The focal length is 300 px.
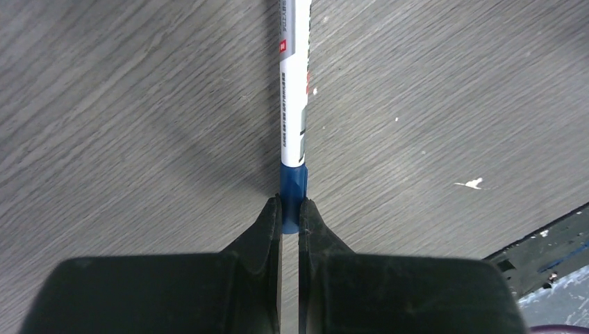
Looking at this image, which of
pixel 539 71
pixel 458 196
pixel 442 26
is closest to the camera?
pixel 442 26

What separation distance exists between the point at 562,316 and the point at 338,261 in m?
0.505

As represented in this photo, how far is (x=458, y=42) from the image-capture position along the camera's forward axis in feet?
0.425

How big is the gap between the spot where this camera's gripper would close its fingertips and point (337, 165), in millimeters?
32

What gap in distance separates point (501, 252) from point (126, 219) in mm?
280

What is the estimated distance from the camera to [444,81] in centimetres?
13.9

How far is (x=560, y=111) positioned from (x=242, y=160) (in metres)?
0.179

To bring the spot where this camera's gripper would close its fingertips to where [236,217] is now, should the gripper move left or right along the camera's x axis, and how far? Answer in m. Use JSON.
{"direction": "left", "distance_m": 0.028}

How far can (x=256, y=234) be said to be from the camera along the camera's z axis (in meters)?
0.095

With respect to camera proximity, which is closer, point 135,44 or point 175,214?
point 135,44

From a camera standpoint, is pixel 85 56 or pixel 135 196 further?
pixel 135 196

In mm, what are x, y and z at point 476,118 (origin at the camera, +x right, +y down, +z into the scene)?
(96, -27, 157)

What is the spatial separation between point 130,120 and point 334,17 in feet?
0.291

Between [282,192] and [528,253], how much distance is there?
0.824 feet

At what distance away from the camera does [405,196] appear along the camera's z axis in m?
0.181

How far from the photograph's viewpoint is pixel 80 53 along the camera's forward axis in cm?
10.1

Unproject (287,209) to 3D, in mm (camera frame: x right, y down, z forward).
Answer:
(-3, 18, 136)

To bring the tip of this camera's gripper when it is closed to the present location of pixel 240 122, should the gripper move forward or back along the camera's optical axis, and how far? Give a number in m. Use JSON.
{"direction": "back", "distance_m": 0.020}

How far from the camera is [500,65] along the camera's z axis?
0.141 meters

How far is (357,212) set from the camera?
18.0cm

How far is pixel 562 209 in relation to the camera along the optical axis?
0.231 metres

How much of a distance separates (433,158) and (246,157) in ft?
0.340

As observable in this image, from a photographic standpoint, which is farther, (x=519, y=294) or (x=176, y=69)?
(x=519, y=294)

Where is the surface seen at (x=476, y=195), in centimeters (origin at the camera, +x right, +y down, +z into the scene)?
(12.0, 1.7, 19.6)

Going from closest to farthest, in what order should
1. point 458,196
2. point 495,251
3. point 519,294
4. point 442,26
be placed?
point 442,26
point 458,196
point 495,251
point 519,294

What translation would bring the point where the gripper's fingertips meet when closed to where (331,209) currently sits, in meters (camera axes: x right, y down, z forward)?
(0.024, 0.006, 0.024)

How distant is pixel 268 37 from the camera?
11.1 centimetres
